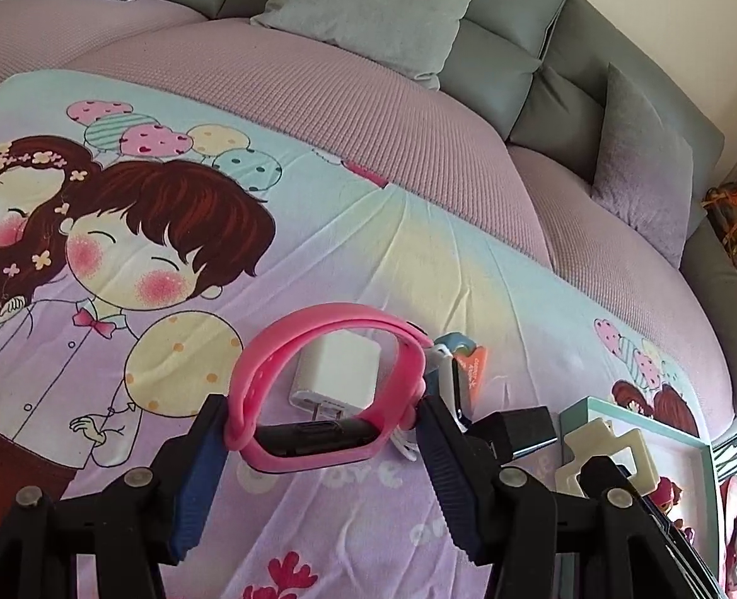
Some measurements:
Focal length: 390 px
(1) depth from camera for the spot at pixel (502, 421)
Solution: 20.3 centimeters
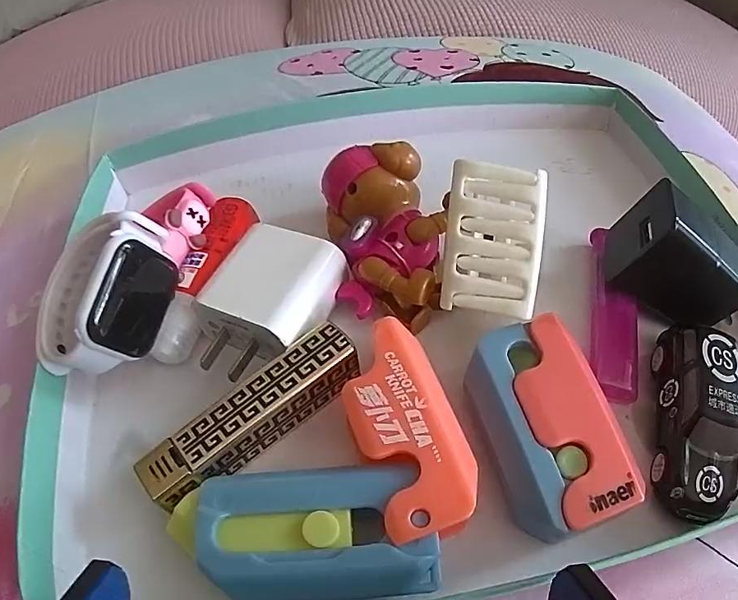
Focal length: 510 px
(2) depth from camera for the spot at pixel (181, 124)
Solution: 30.6 centimeters
